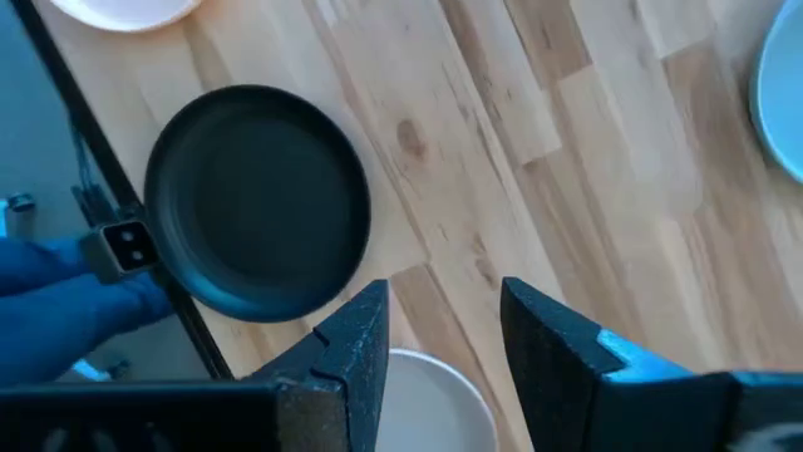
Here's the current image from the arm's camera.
Q: Which half of the picture (left or right) would you mask so that the part of the pale blue plate at (776, 96) stays visible?
A: Left
Q: If the white plate at (123, 20) swapped spots with whatever lies at the centre of the frame, would the centre item head left or right?
A: Left
Q: Which vertical edge of the frame is the closest one to the pale blue plate at (776, 96), left or right?
A: Right
